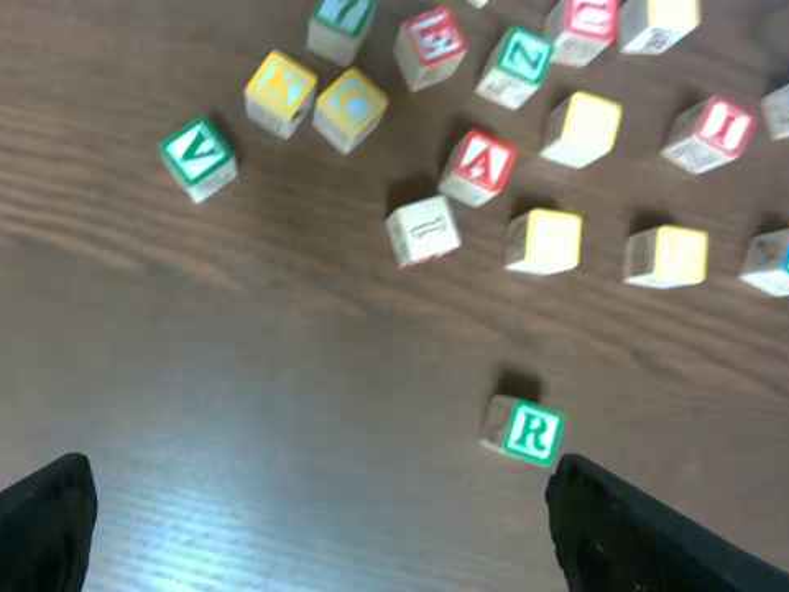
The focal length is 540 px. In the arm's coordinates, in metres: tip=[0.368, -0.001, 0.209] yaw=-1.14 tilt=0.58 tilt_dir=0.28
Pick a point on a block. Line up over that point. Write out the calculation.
Block: at (278, 91)
Spot straight below the gripper: (279, 399)
Gap right in the image: about -0.005 m
Gap up in the image: about 0.169 m
Image right, in the arm's axes = (cos(yaw), sin(yaw)) = (cos(-1.14), sin(-1.14)) = (0.418, -0.909)
Image up, in the arm's axes = (-sin(yaw), cos(yaw)) = (0.909, 0.418)
Move = gap right * image right + gap up * image up = -0.005 * (0.418, -0.909) + 0.169 * (0.909, 0.418) = (0.152, 0.075) m
Target = tip + move = (0.368, -0.001) + (0.152, 0.075) = (0.520, 0.074) m
Length of the move = sqrt(0.152^2 + 0.075^2) = 0.169 m
Already lined up (within 0.02 m)? 0.169 >= 0.02, so no
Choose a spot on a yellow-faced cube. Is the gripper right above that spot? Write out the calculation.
Yellow-faced cube: at (666, 252)
Spot straight below the gripper: (279, 399)
Gap right in the image: about 0.219 m
Gap up in the image: about 0.085 m
Image right, in the arm's axes = (cos(yaw), sin(yaw)) = (cos(-1.14), sin(-1.14)) = (0.418, -0.909)
Image up, in the arm's axes = (-sin(yaw), cos(yaw)) = (0.909, 0.418)
Move = gap right * image right + gap up * image up = 0.219 * (0.418, -0.909) + 0.085 * (0.909, 0.418) = (0.169, -0.164) m
Target = tip + move = (0.368, -0.001) + (0.169, -0.164) = (0.537, -0.165) m
Length of the move = sqrt(0.169^2 + (-0.164)^2) = 0.235 m
Lined up (within 0.02 m)? 0.235 >= 0.02, so no
